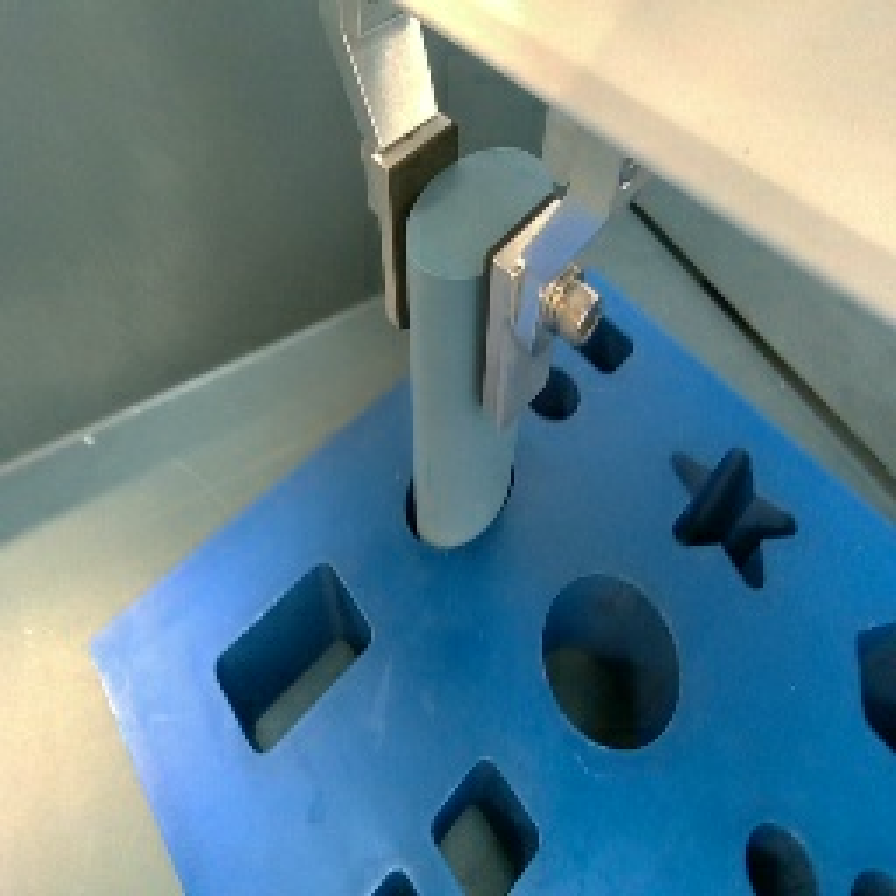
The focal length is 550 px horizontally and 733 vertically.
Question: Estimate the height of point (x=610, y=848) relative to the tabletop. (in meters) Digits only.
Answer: 0.050

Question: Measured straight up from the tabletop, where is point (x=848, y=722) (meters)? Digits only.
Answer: 0.050

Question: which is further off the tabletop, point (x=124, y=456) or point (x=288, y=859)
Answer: point (x=288, y=859)

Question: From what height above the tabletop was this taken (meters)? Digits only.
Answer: 0.214

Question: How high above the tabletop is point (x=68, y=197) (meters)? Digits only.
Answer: 0.075

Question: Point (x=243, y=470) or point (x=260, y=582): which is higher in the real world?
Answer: point (x=260, y=582)

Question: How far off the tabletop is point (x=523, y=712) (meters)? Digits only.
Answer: 0.049

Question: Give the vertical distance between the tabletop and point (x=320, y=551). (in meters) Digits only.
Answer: 0.049

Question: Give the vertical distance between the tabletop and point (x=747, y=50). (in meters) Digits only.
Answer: 0.186

